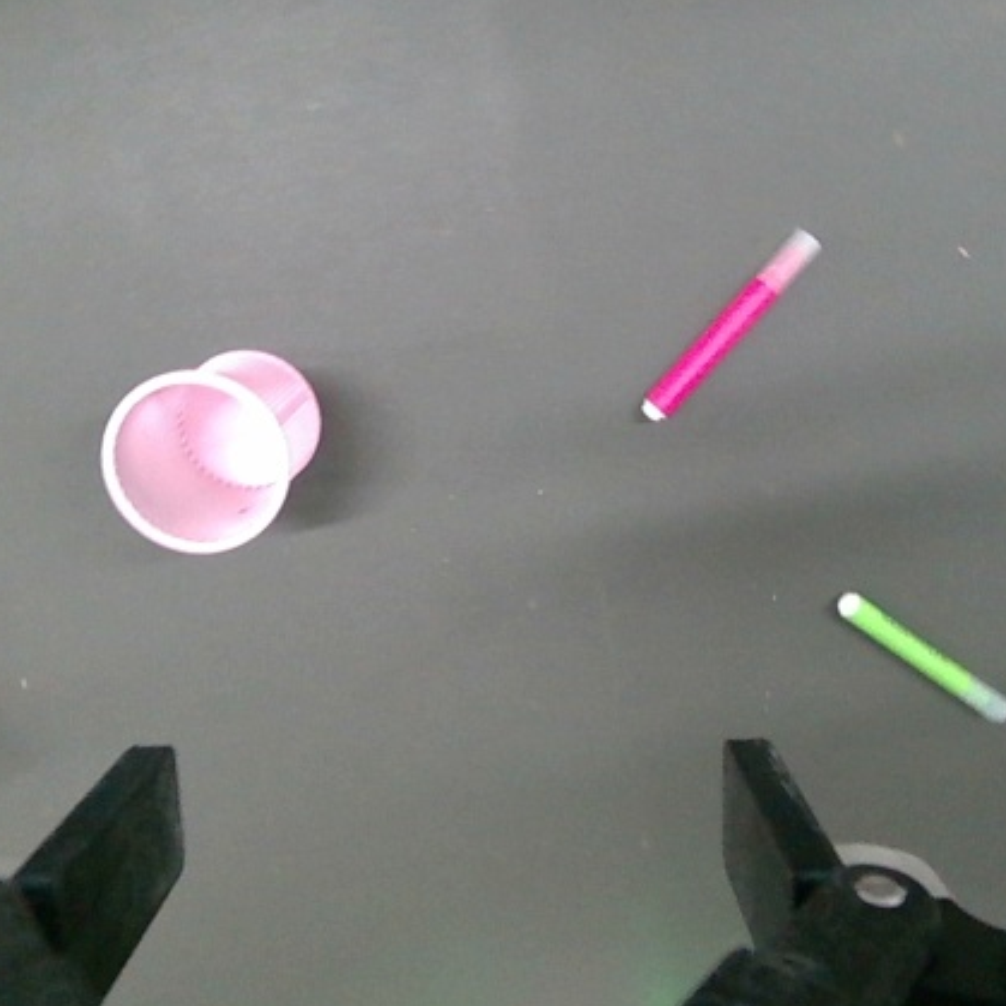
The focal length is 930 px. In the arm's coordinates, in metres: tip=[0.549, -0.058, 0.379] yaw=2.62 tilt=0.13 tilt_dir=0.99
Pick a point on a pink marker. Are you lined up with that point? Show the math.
Pink marker: at (726, 330)
Spot straight below the gripper: (500, 418)
Offset right in the image ≈ 0.128 m
Offset up in the image ≈ 0.050 m
Image right, in the arm's axes = (cos(yaw), sin(yaw)) = (cos(2.62), sin(2.62)) = (-0.867, 0.498)
Image up, in the arm's axes = (-sin(yaw), cos(yaw)) = (-0.498, -0.867)
Move = offset right · image right + offset up · image up = 0.128 · (-0.867, 0.498) + 0.050 · (-0.498, -0.867) = (-0.136, 0.020) m
Target = tip + move = (0.549, -0.058) + (-0.136, 0.020) = (0.413, -0.038) m
Distance to move = √((-0.136)² + 0.020²) = 0.137 m
Lined up (within 0.02 m)? 0.137 ≥ 0.02, so no
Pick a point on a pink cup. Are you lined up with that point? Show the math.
Pink cup: at (210, 457)
Spot straight below the gripper: (500, 418)
Offset right in the image ≈ -0.171 m
Offset up in the image ≈ -0.018 m
Image right, in the arm's axes = (cos(yaw), sin(yaw)) = (cos(2.62), sin(2.62)) = (-0.867, 0.498)
Image up, in the arm's axes = (-sin(yaw), cos(yaw)) = (-0.498, -0.867)
Move = offset right · image right + offset up · image up = -0.171 · (-0.867, 0.498) + (-0.018) · (-0.498, -0.867) = (0.157, -0.070) m
Target = tip + move = (0.549, -0.058) + (0.157, -0.070) = (0.706, -0.128) m
Distance to move = √(0.157² + (-0.070)²) = 0.172 m
Lined up (within 0.02 m)? 0.172 ≥ 0.02, so no
